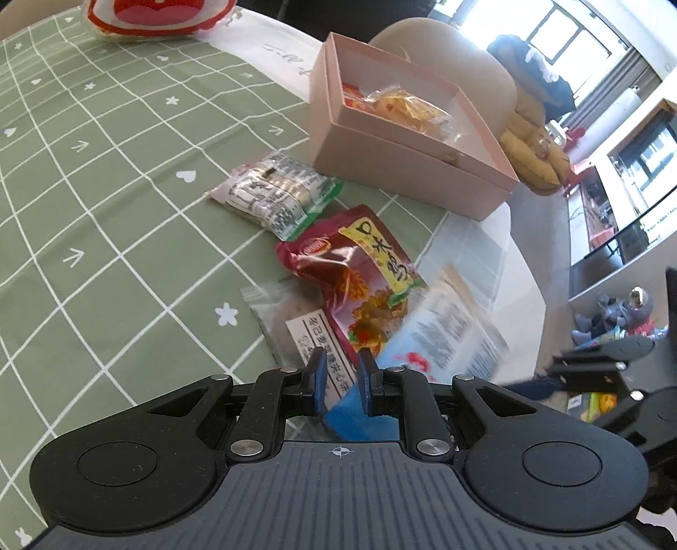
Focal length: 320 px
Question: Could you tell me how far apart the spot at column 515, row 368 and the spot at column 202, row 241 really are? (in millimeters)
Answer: about 272 millimeters

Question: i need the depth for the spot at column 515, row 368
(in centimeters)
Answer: about 24.5 centimeters

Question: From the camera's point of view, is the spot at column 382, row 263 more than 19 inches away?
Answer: no

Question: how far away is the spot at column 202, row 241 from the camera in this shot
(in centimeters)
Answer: about 18.6 centimeters

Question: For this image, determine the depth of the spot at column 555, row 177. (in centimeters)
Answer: about 155.9 centimeters

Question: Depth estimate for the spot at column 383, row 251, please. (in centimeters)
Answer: about 21.7 centimeters

